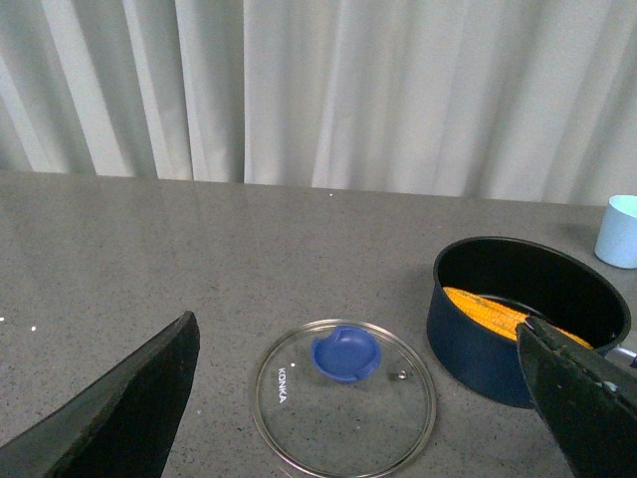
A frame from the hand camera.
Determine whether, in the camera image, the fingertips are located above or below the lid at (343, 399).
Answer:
above
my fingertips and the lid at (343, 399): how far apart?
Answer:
0.276 m
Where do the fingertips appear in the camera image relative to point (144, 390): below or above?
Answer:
above
